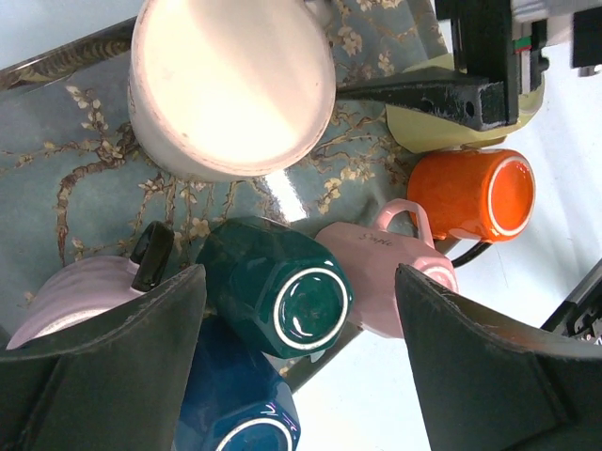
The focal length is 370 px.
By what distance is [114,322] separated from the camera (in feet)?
0.29

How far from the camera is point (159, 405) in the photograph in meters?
0.10

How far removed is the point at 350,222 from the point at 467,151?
126 millimetres

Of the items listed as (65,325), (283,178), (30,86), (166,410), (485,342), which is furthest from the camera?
(283,178)

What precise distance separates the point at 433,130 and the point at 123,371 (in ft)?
0.98

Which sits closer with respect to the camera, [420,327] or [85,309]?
[420,327]

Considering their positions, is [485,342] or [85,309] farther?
[85,309]

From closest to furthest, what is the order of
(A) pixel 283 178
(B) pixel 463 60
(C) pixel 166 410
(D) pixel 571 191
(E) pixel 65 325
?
(C) pixel 166 410 → (E) pixel 65 325 → (B) pixel 463 60 → (A) pixel 283 178 → (D) pixel 571 191

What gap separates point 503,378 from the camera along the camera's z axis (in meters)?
0.07

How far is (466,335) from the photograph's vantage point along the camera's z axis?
0.08m

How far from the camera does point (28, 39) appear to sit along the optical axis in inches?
8.99

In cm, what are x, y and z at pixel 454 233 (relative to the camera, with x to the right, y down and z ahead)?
(14.4, 0.5, 35.1)

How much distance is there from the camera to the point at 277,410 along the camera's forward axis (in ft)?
0.68

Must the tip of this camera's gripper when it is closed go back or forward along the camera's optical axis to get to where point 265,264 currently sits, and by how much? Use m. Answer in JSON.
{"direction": "forward", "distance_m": 0.055}

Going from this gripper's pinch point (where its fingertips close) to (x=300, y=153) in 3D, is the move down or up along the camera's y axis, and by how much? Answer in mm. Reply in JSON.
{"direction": "up", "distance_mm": 58}

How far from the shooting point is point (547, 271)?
514 mm

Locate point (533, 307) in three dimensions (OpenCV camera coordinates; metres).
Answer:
(0.320, 0.111, 0.508)

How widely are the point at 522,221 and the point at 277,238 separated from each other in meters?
0.24

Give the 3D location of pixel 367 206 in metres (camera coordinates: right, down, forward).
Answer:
(0.061, -0.021, 0.354)

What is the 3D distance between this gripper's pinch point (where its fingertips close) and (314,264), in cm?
5.5

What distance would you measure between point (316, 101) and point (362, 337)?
25.7cm

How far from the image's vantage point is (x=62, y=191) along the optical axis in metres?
0.24

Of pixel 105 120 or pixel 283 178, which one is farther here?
pixel 283 178

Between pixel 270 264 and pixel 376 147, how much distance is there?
20.0cm

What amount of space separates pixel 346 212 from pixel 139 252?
18.3 centimetres

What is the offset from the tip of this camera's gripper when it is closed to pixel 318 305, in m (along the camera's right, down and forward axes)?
(0.010, 0.026, 0.059)

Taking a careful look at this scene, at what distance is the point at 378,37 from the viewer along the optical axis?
13.51 inches
